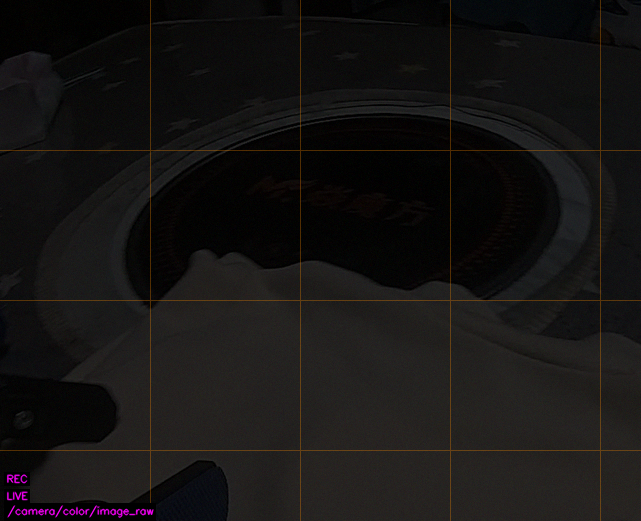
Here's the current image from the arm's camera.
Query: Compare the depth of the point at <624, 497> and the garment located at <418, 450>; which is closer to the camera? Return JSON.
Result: {"value": "point at <624, 497>"}
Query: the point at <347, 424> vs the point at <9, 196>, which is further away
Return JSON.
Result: {"value": "point at <9, 196>"}
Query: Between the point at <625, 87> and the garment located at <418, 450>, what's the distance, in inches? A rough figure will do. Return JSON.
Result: {"value_in": 15}
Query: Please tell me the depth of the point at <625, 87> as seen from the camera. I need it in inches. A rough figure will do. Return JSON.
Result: {"value_in": 17}
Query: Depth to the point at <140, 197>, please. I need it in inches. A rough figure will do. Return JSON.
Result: {"value_in": 16}
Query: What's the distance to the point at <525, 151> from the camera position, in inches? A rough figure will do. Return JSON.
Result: {"value_in": 15}
